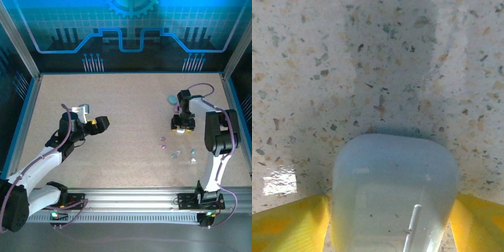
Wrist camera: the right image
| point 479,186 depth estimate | 3.4 inches |
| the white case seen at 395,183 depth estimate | 2.6 inches |
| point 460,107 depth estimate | 2.9 inches |
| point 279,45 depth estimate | 2.7 inches |
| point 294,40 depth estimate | 2.7 inches |
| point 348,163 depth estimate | 2.7 inches |
